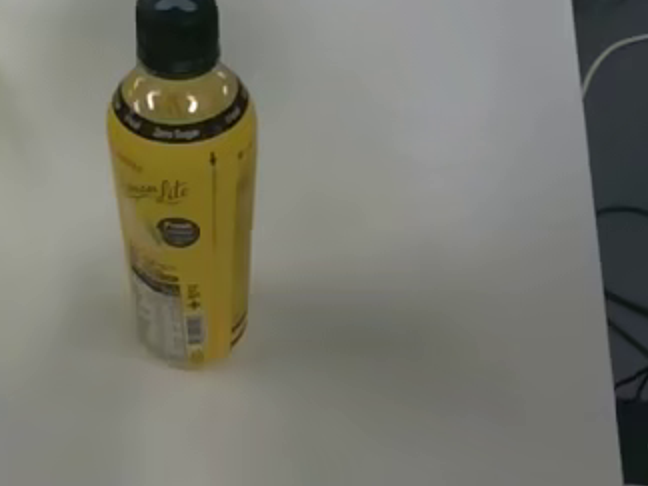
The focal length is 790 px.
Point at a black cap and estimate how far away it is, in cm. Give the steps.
Pixel: (171, 27)
Edges: (137, 28), (217, 28)
Size in the image = 217 − 137 = 80 px
True size ≈ 2.9 cm
Depth = focal length × true size / size in the image = 790 × 2.9 / 80 = 28.6 cm
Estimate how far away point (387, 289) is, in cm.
47.4
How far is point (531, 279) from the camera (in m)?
0.481
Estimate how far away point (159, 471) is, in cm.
40.8
